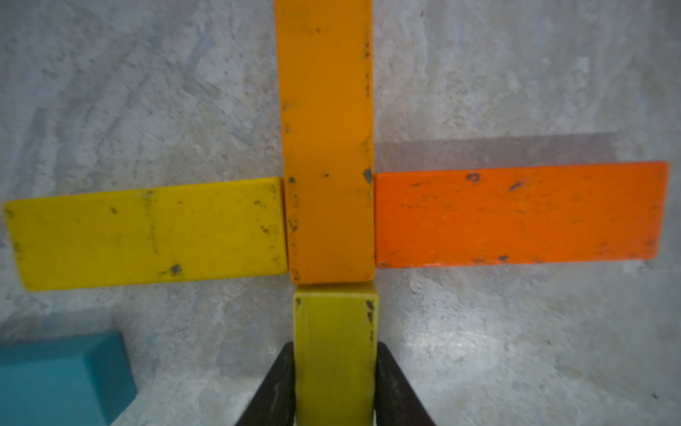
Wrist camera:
**In standard image pixel coordinates, would the check x(the orange block at (516,215)) > x(the yellow block at (147,233)) pass?
(A) no
(B) yes**
B

**If a flashlight at the amber block at (325,139) were aimed straight at the teal block at (55,376), which way across the photo would its beam point, left or right?
(A) left
(B) right**
A

**To widen the gap between the teal block at (55,376) and the orange block at (516,215), which way in the picture should the teal block at (55,376) be slid, left or right?
(A) right
(B) left**
B

**Trimming the image upward from its lower edge, which of the amber block at (325,139) or the orange block at (516,215) is the first to be trimmed off?
(A) the amber block
(B) the orange block**
B

**If the photo is rotated 180 degrees, on which side of the amber block at (325,139) does the yellow block at (147,233) appear, left or right?
(A) right
(B) left**
A

